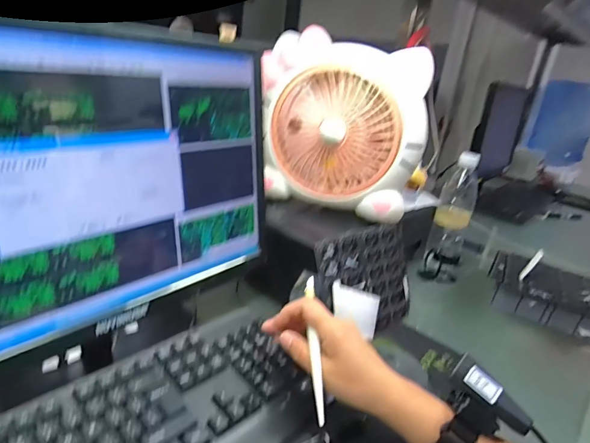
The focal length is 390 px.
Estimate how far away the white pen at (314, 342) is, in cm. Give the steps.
Opposite edges: (307, 280), (322, 427)
Actual size parallel to the image plane ≈ 14.4 cm
Size in the image = √((322 − 307)² + (427 − 280)²) = 148 px
Depth = focal length × actual size / size in the image = 390 × 14.4 / 148 = 37.9 cm
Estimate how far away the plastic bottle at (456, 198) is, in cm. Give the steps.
Opposite edges: (471, 151), (441, 255)
Actual size parallel to the image plane ≈ 20.3 cm
Size in the image = √((471 − 441)² + (255 − 151)²) = 108 px
Depth = focal length × actual size / size in the image = 390 × 20.3 / 108 = 73.3 cm
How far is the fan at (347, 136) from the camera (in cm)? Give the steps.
Opposite edges: (324, 29), (324, 206)
Actual size parallel to the image plane ≈ 27.4 cm
Size in the image = 206 − 29 = 177 px
Depth = focal length × actual size / size in the image = 390 × 27.4 / 177 = 60.4 cm
